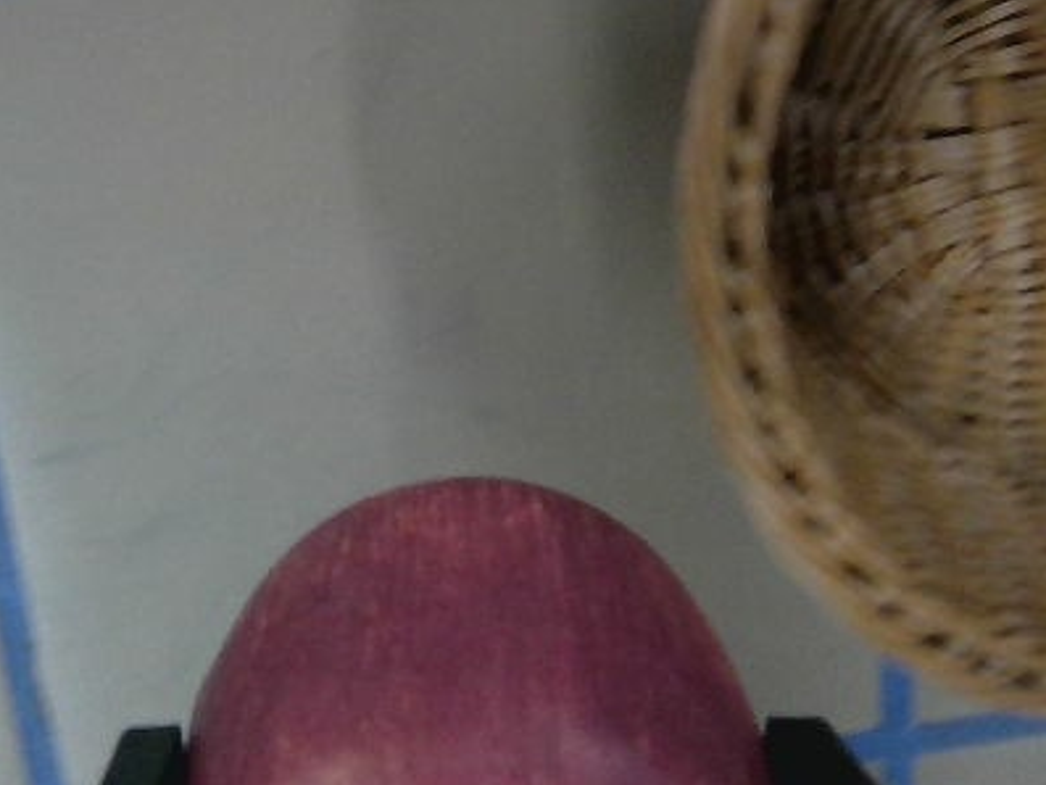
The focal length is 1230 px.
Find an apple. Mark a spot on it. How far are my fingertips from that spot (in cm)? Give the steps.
Where the fingertips would meet: at (469, 773), depth ~ 16.0 cm
Apple: at (475, 738), depth ~ 13.7 cm
Forward = object depth - fingertip depth = 13.7 - 16.0 = -2.3 cm
Right of the fingertips ~ -0.1 cm
Down from the fingertips ~ -1.2 cm
Total distance = sqrt(forward**2 + right**2 + down**2) = sqrt((-2.3)**2 + (-0.1)**2 + (-1.2)**2) = 2.6 cm
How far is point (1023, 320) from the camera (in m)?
0.308
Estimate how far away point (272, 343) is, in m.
0.308
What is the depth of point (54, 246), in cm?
29.9
